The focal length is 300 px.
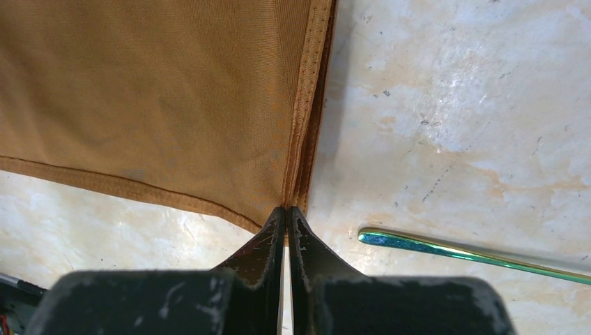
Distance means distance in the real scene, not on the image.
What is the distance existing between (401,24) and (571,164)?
0.098 metres

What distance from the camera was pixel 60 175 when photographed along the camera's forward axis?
0.673 ft

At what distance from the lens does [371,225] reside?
0.172 m

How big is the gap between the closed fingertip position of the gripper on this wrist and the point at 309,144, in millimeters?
34

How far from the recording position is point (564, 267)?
159 mm

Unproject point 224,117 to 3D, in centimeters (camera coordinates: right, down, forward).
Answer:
(-3.7, -2.7, 15.5)

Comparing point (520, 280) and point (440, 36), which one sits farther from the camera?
point (520, 280)

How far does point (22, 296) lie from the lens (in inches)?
11.78

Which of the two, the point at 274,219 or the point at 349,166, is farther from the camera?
the point at 349,166

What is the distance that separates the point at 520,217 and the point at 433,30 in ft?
0.339

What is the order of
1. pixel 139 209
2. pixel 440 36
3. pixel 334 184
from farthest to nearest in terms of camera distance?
pixel 139 209, pixel 334 184, pixel 440 36

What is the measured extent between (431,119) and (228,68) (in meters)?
0.096

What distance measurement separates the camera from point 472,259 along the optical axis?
0.166 meters

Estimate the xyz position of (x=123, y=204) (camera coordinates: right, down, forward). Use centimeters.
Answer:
(-12.0, 2.4, 20.7)

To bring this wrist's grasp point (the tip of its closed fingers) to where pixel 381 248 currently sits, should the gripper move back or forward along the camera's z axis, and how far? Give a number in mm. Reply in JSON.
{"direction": "forward", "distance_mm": 29}

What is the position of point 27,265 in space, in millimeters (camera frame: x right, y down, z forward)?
(-251, 90, 278)

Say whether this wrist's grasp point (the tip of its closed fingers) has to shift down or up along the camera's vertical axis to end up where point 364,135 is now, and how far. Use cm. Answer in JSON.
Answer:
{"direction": "up", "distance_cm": 3.7}

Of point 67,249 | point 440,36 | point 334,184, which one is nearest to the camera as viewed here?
point 440,36

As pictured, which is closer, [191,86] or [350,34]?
[350,34]

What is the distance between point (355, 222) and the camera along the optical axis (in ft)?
0.567

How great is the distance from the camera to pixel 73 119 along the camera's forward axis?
17.8 cm

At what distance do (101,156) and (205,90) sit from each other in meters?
0.092

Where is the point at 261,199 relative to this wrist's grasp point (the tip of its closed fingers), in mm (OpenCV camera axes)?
(-15, -4, 21)

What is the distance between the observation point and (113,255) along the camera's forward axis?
240 millimetres

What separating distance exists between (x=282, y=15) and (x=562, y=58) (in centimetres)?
11.0

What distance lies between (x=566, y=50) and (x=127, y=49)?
0.626 feet

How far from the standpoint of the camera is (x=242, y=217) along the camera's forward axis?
186 mm
